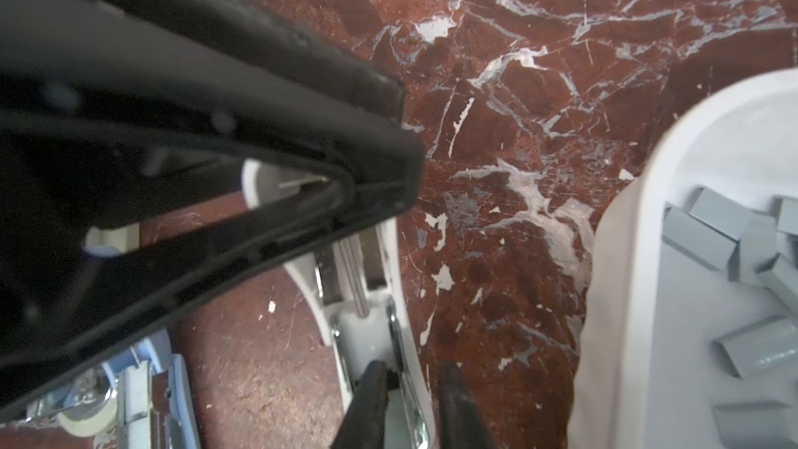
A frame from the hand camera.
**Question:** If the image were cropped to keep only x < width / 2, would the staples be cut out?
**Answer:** Yes

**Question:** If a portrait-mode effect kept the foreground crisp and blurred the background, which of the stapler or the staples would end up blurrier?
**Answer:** The staples

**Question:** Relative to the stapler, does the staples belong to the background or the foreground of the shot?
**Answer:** The background

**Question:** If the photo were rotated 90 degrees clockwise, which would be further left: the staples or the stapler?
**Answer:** The stapler

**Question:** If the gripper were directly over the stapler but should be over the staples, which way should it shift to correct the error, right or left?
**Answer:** Right

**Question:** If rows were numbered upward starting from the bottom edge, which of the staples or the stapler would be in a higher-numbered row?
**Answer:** The staples

